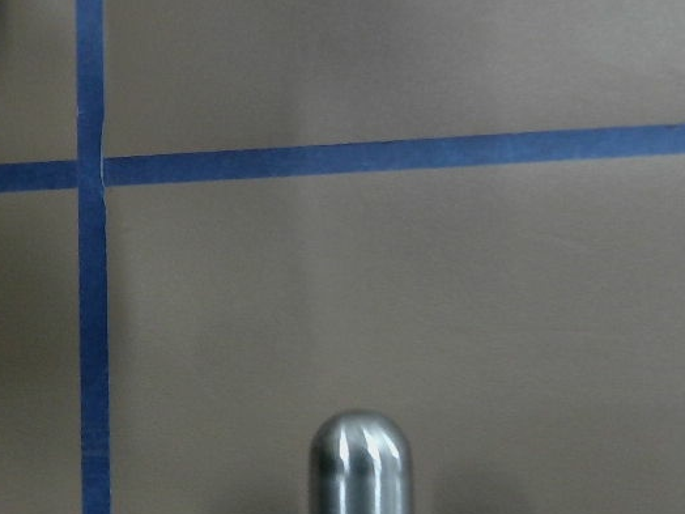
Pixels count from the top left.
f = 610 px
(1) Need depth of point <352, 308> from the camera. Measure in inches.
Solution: It's 7.7 inches away.
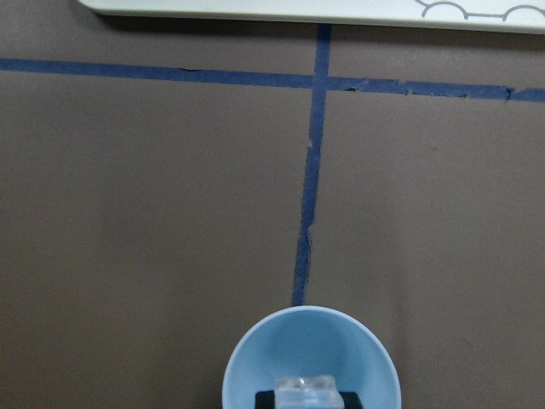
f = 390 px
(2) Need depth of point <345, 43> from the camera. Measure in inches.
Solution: It's 10.9 inches away.
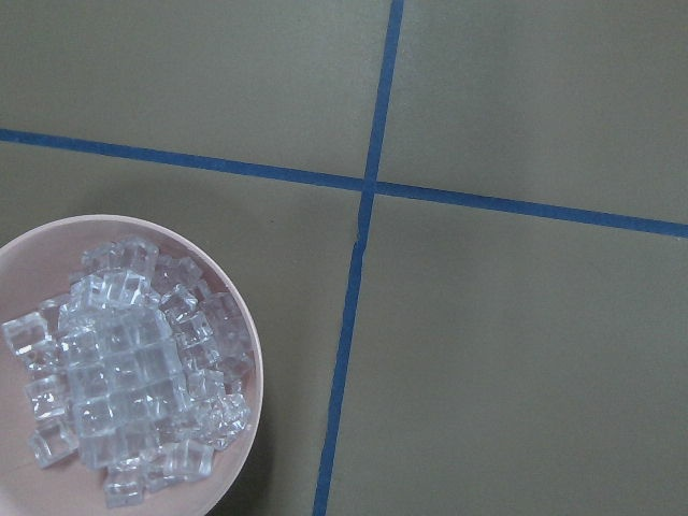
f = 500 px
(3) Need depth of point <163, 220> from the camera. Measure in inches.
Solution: It's 15.7 inches away.
